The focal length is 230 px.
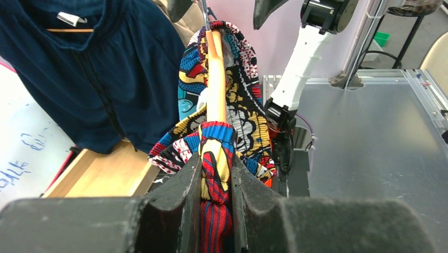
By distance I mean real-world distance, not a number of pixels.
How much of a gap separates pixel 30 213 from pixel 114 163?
2.413 feet

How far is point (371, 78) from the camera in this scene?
32.43 inches

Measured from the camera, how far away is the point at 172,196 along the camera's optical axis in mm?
75

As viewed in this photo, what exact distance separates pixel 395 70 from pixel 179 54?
2.702 ft

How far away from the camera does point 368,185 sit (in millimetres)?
578

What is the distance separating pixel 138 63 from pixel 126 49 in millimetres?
38

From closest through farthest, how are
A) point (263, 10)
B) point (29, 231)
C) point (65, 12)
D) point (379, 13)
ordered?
point (29, 231), point (263, 10), point (65, 12), point (379, 13)

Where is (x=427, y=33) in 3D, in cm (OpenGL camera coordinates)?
(200.7, 92.5, -218.7)

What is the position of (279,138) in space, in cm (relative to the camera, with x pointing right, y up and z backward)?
(17.0, -2.7, -65.1)

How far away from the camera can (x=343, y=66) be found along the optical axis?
2.603ft

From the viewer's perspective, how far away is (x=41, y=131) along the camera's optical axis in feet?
2.179

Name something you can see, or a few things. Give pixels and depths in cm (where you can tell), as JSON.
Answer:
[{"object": "hanger", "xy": [216, 79]}, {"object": "shorts", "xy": [216, 152], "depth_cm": 11.4}]

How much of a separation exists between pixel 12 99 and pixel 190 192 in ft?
2.631

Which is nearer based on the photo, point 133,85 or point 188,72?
point 188,72

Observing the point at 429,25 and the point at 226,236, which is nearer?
the point at 226,236

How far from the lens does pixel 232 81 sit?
0.766ft

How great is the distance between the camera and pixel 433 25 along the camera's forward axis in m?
2.264

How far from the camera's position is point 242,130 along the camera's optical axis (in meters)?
0.244
